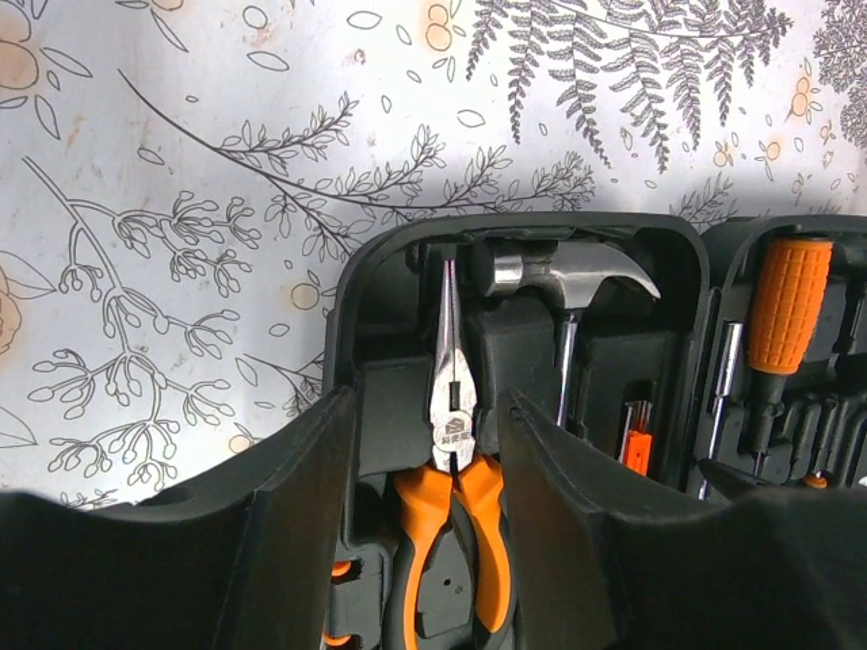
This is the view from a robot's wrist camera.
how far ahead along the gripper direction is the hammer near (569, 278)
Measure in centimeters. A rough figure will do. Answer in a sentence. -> Moving straight along its axis, the tool tip reaches the level of the hammer near (569, 278) after 5 centimeters.
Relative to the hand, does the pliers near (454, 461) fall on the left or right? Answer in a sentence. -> In the photo, the pliers near (454, 461) is found to the right of the gripper.
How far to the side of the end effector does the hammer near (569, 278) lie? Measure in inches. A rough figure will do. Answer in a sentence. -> The TCP must translate sideways to align with the hammer near (569, 278), by 2 inches to the right.
